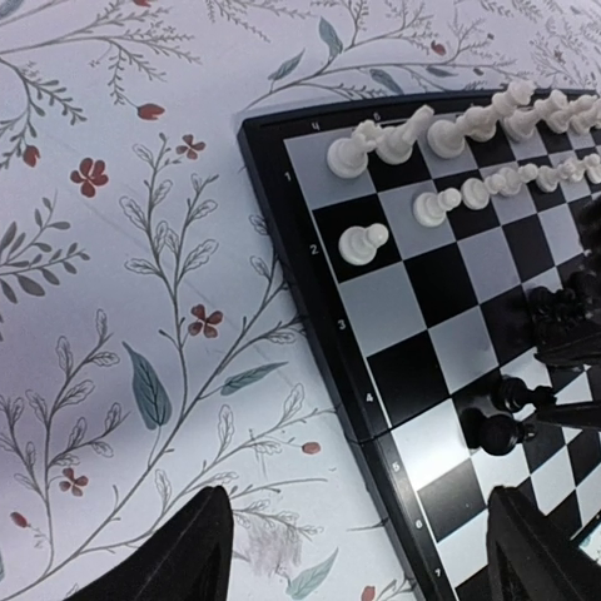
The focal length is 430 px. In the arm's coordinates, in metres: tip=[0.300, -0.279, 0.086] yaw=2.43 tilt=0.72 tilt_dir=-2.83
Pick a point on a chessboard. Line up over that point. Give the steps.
Chessboard: at (413, 331)
Where the gripper would land: (279, 446)
Error right in the image ≈ 0.054 m
Error up in the image ≈ 0.049 m
Image right, in the arm's axes = (cos(yaw), sin(yaw)) = (cos(2.43), sin(2.43)) = (-0.757, 0.653)
Image up, in the arm's axes = (-sin(yaw), cos(yaw)) = (-0.653, -0.757)
Move = error right × image right + error up × image up = 0.054 × (-0.757, 0.653) + 0.049 × (-0.653, -0.757) = (-0.073, -0.002) m
New position = tip + move = (0.300, -0.279) + (-0.073, -0.002) = (0.227, -0.281) m
Distance to move = √((-0.073)² + (-0.002)²) = 0.073 m
Lined up to begin with (within 0.02 m)? 0.073 ≥ 0.02, so no
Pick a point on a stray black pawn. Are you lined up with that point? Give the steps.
Stray black pawn: at (496, 435)
Where the gripper would land: (279, 446)
Error right in the image ≈ 0.089 m
Error up in the image ≈ 0.002 m
Image right, in the arm's axes = (cos(yaw), sin(yaw)) = (cos(2.43), sin(2.43)) = (-0.757, 0.653)
Image up, in the arm's axes = (-sin(yaw), cos(yaw)) = (-0.653, -0.757)
Move = error right × image right + error up × image up = 0.089 × (-0.757, 0.653) + 0.002 × (-0.653, -0.757) = (-0.069, 0.057) m
New position = tip + move = (0.300, -0.279) + (-0.069, 0.057) = (0.231, -0.222) m
Distance to move = √((-0.069)² + 0.057²) = 0.089 m
Lined up (within 0.02 m)? 0.089 ≥ 0.02, so no
